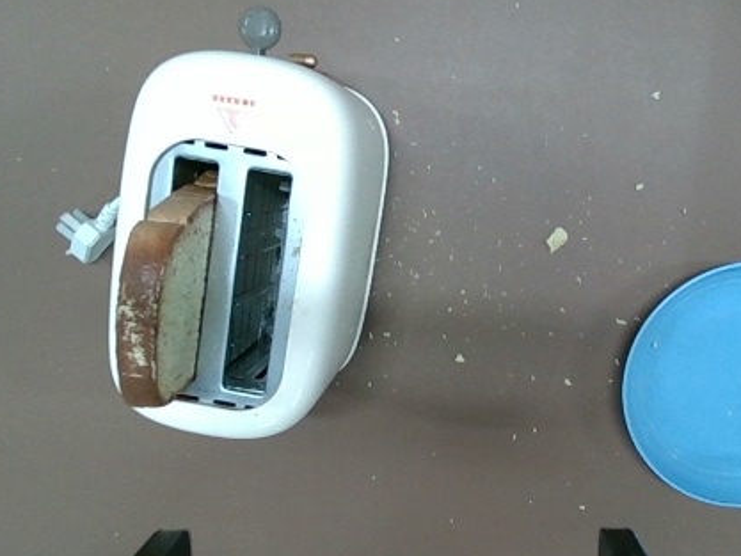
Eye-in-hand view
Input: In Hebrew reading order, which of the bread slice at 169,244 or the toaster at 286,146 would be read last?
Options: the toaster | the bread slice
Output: the bread slice
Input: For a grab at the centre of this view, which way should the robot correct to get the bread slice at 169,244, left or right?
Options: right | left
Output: left
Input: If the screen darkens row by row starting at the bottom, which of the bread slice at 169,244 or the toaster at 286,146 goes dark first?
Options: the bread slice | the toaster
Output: the bread slice
